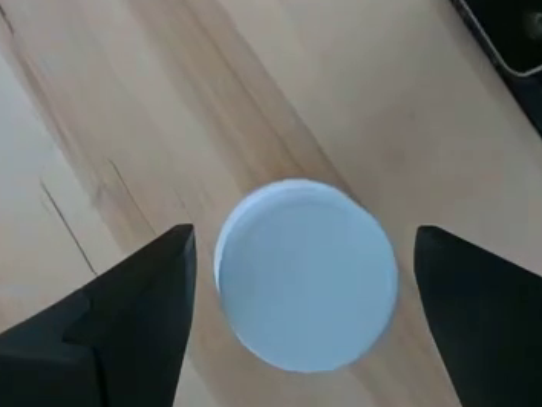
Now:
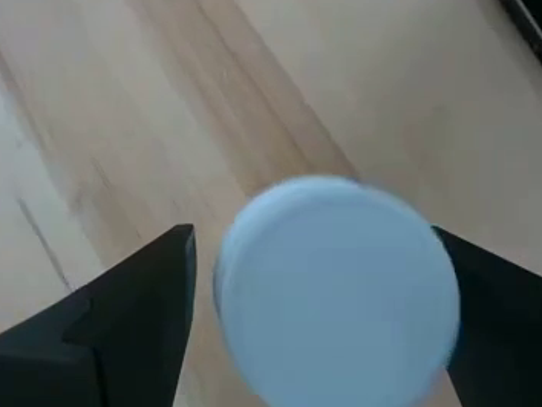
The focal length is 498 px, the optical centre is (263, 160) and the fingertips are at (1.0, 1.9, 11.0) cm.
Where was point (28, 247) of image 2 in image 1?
[57, 236]
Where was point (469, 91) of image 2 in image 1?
[435, 99]
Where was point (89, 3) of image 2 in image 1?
[104, 24]
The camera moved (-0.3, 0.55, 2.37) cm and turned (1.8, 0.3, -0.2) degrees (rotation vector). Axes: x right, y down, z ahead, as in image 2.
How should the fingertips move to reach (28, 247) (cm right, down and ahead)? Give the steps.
Match in image 1: (57, 236)
Lens distortion: small
Without the rotation = (57, 236) rotated by (-1.8, -0.3, 0.2) degrees = (53, 252)
Parallax in x = 53 - 28 = 25 px
Pixels from centre = 53 - 263 = -210 px
Depth = (focal length * move right - pixels from centre * move ahead) / parallax = (498 * (-0.3) - (-210) * 2.37) / 25 = (-149.4 - (-497.7)) / 25 = 348.3 / 25 = 13.9 cm
Right of the camera = (x - centre x) * depth / focal length = (28 - 263) * 13.9 / 498 = -6.6 cm
Down from the camera = (y - centre y) * depth / focal length = (247 - 160) * 13.9 / 498 = 2.4 cm
From the fingertips = (right, down, depth) - fingertips = (-6.6, 2.4, 13.9) - (1.0, 1.9, 11.0) = (-7.6, 0.5, 2.9) cm
Would the fingertips close on that exact spot? no
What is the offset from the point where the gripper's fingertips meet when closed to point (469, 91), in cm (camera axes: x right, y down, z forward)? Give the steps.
Match in image 1: (435, 99)
Lens distortion: small
Without the rotation = (435, 99) rotated by (-1.8, -0.3, 0.2) degrees = (432, 116)
Parallax in x = 432 - 469 = -37 px
Pixels from centre = 432 - 263 = 169 px
Depth = (focal length * move right - pixels from centre * move ahead) / parallax = (498 * (-0.3) - 169 * 2.37) / (-37) = (-149.4 - 400.53) / (-37) = -549.93 / (-37) = 14.9 cm
Right of the camera = (x - centre x) * depth / focal length = (469 - 263) * 14.9 / 498 = 6.2 cm
Down from the camera = (y - centre y) * depth / focal length = (91 - 160) * 14.9 / 498 = -2.1 cm
From the fingertips = (right, down, depth) - fingertips = (6.2, -2.1, 14.9) - (1.0, 1.9, 11.0) = (5.2, -4.0, 3.9) cm
Would the fingertips close on that exact spot? no
